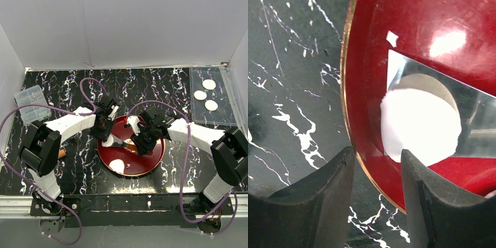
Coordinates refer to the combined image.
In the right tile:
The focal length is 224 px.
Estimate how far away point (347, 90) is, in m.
0.133
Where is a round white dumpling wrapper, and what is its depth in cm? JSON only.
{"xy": [421, 127], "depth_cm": 14.3}
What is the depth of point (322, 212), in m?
0.068
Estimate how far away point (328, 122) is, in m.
0.170
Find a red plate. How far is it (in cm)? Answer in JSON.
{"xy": [485, 31], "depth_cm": 12.5}
